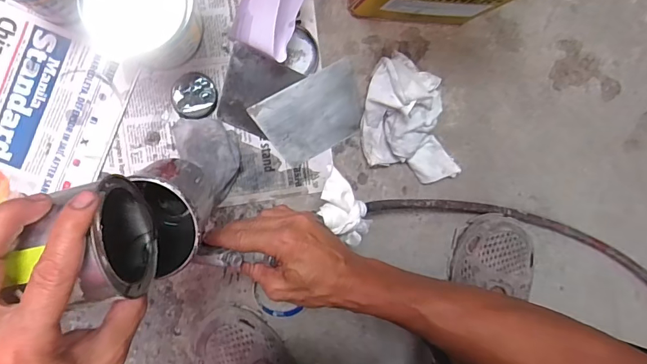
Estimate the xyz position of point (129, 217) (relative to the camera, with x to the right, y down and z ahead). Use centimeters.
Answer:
(-13.0, 2.4, 27.1)

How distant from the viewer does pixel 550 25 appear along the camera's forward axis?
24.46 inches

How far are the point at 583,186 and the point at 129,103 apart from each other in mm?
649

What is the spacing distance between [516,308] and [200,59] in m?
0.432

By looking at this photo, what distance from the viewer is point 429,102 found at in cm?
54.8

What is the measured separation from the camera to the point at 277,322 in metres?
0.591

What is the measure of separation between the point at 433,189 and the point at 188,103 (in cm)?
35.1

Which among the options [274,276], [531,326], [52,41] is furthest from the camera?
[52,41]

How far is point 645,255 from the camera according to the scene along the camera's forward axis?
2.312 feet

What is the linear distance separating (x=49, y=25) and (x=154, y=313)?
39.4 cm

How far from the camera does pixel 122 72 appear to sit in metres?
0.501

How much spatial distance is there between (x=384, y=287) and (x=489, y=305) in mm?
83

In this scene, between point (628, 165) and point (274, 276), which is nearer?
point (274, 276)

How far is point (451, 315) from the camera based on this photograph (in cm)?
35.9

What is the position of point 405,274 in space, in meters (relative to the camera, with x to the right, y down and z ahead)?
(0.071, 0.081, 0.394)

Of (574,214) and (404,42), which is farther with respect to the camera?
(574,214)

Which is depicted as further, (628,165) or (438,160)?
(628,165)

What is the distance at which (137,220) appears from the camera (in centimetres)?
27.2

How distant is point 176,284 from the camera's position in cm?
56.4

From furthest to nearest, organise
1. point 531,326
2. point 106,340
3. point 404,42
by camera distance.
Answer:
point 404,42 → point 531,326 → point 106,340

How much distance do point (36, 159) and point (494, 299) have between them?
527mm

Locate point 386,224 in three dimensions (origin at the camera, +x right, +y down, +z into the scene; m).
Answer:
(0.084, 0.058, 0.612)

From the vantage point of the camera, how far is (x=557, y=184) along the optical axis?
0.648 meters
